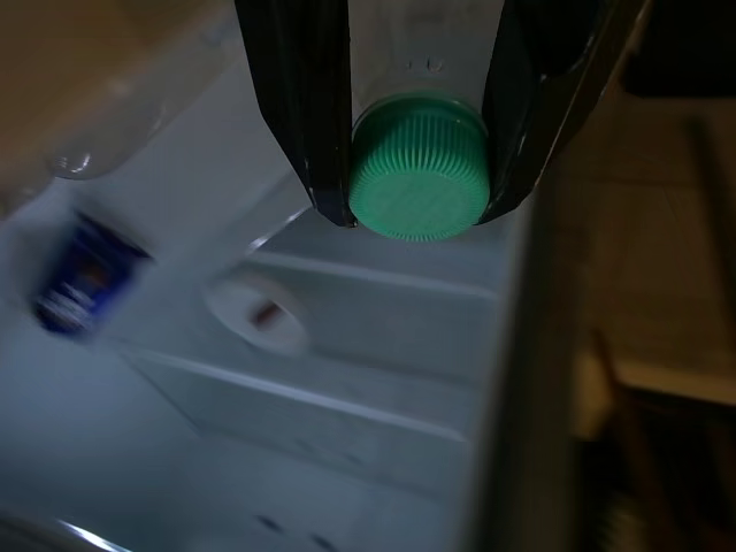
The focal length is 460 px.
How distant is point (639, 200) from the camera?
33.92 inches

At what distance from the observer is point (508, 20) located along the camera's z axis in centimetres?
6.8

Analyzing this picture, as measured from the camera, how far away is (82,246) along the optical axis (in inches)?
15.99

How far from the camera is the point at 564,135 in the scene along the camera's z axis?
0.240ft

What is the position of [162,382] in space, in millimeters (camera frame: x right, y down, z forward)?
(-235, 114, 515)

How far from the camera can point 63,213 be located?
397 millimetres

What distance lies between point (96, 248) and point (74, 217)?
1.26 inches

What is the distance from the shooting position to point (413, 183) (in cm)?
8.6

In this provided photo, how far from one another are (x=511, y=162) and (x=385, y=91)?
0.032 m

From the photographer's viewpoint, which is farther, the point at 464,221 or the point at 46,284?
the point at 46,284

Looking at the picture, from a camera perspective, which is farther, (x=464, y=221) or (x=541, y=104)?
(x=464, y=221)

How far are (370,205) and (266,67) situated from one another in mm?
34

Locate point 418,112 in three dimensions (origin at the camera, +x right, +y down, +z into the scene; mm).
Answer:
(9, -31, 82)

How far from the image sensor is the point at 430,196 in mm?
88

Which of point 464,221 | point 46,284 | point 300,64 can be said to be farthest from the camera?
point 46,284

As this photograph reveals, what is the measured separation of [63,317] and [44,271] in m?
0.043

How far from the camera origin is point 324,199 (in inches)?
3.52

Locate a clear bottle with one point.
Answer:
(423, 70)
